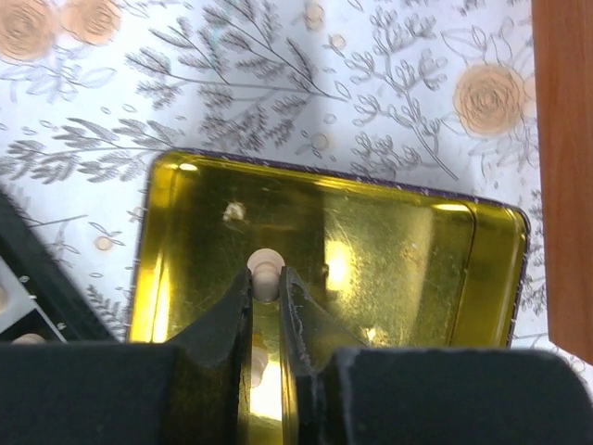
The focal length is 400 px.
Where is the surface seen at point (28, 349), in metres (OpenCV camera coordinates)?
(-0.022, 0.011, 0.032)

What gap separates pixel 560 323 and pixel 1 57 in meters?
0.344

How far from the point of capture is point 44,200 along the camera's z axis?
0.711ft

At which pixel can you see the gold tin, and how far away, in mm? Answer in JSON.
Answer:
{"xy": [393, 251], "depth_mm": 228}

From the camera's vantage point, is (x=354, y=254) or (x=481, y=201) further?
(x=354, y=254)

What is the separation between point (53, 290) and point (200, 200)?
0.093 metres

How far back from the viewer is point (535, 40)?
0.227 m

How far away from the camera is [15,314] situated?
8.03 inches

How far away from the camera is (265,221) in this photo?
0.222m

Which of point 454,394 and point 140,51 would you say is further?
point 140,51

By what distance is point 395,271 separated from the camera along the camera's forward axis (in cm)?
22.9

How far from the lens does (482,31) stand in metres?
0.226

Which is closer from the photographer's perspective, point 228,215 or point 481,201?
point 481,201

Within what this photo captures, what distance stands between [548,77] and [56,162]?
271mm

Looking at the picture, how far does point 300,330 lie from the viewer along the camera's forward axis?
0.085 m

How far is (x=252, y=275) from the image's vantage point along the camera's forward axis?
0.130 m

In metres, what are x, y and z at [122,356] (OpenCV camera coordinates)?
(-0.014, 0.011, 0.032)

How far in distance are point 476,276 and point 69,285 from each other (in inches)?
8.92
